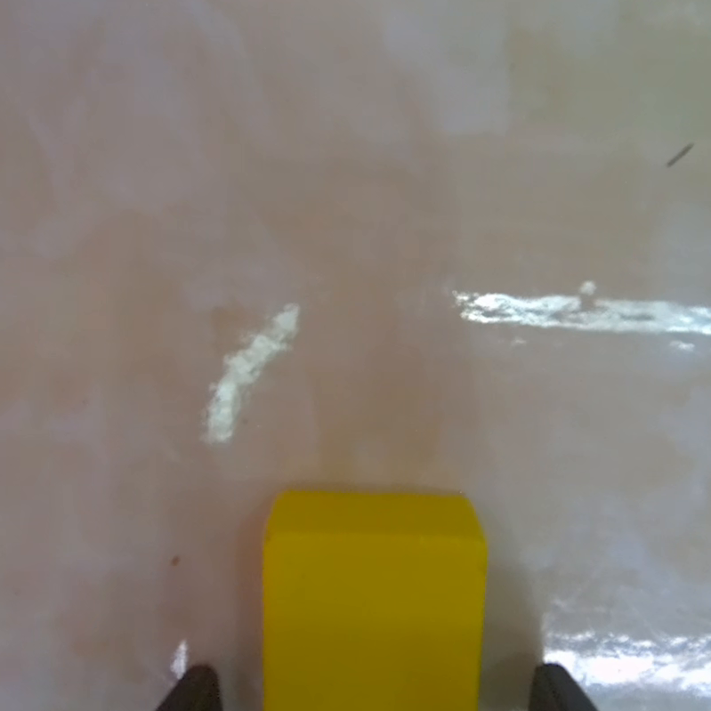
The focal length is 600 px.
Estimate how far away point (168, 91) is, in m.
0.084
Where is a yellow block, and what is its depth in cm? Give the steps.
Pixel: (375, 562)
Endpoints: (264, 695), (477, 695)
Apparent size = 477 − 264 = 213 px
Actual size ≈ 2.9 cm
Depth = focal length × actual size / apparent size = 600 × 2.9 / 213 = 8.2 cm
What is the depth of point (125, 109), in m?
0.085
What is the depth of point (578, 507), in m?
0.095
